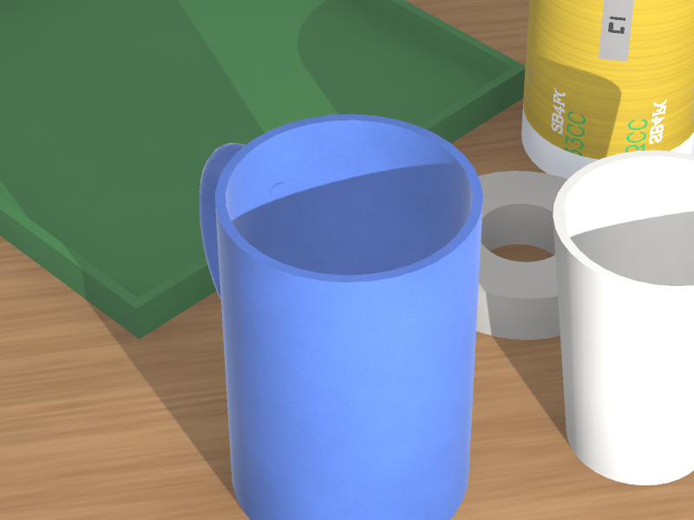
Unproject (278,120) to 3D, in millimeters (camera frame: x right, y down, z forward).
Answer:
(-27, -55, 786)

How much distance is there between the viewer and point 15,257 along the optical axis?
2.392ft

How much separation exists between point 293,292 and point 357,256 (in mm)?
86

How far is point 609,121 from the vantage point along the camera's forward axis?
73.5 cm

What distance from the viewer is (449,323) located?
0.573 m

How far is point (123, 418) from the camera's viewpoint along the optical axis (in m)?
0.667

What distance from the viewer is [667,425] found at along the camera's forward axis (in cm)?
62.1

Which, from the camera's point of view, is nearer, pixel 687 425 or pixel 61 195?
pixel 687 425

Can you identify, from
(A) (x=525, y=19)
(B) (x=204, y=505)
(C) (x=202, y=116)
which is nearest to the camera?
(B) (x=204, y=505)

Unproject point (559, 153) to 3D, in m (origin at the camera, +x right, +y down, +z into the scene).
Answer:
(0.079, -0.040, 0.754)

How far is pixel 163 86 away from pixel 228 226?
25.0 centimetres

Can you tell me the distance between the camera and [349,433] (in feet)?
1.916

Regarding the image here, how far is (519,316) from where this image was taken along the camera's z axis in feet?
2.258

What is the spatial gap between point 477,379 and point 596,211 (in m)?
0.083

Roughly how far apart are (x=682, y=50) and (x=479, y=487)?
0.604 ft

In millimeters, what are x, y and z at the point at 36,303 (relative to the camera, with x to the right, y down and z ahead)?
(-109, 15, 710)

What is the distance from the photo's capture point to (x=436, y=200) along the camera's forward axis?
606 millimetres

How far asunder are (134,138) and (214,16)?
88 millimetres

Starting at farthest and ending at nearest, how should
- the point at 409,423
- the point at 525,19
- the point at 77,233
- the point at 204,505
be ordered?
the point at 525,19
the point at 77,233
the point at 204,505
the point at 409,423

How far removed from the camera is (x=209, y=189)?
0.636 m

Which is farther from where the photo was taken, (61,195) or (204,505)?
(61,195)

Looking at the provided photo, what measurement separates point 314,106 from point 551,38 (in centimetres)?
11.0
